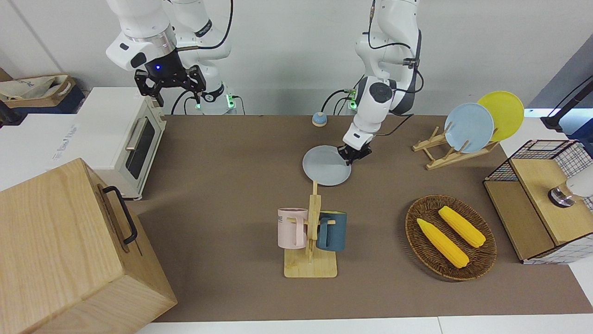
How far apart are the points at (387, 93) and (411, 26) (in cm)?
21.3
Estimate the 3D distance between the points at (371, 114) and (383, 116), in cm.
4.1
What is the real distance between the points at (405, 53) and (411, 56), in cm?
3.2
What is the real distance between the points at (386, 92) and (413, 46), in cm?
17.8
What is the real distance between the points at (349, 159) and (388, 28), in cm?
44.8
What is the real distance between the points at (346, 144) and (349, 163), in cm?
10.6
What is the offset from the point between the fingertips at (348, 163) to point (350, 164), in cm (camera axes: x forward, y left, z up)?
-1.1, -0.5, -0.4
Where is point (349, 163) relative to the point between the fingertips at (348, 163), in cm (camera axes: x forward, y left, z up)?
-1.7, 0.0, 0.0
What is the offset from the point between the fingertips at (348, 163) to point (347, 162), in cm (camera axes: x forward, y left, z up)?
-1.9, 0.5, 0.5
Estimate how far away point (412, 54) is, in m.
0.858
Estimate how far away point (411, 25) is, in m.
0.826
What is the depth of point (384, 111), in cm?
82.7
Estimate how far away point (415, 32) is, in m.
0.836
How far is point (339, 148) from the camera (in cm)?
102.1
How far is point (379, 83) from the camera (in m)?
0.821
